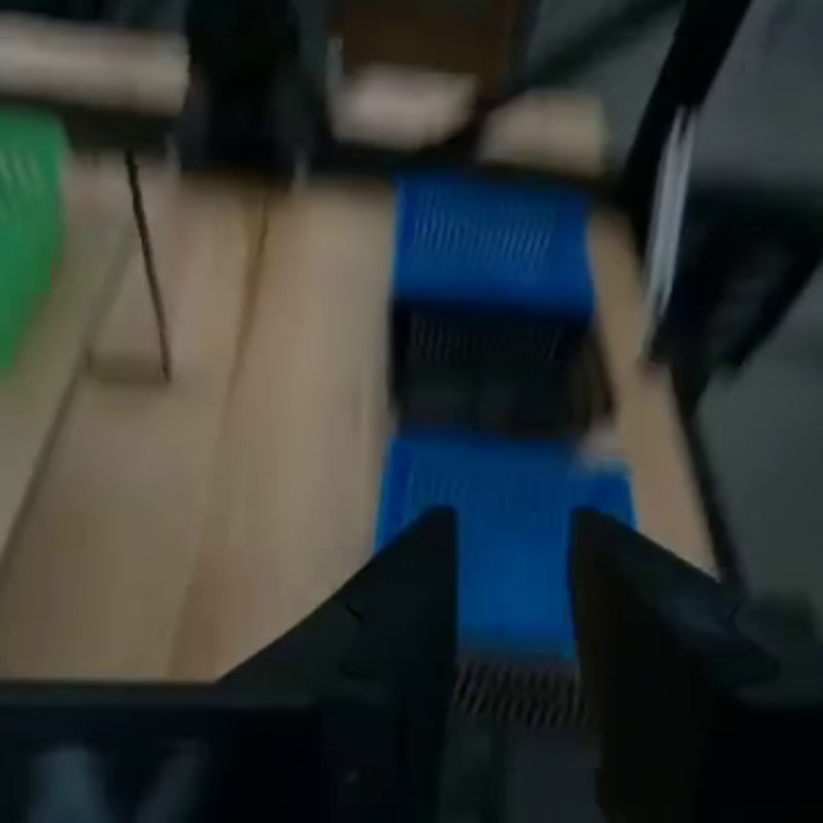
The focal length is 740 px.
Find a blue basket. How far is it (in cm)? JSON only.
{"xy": [515, 483], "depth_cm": 47.1}
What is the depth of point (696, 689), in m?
0.066
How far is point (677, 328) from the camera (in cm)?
63.4
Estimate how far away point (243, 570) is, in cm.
43.0
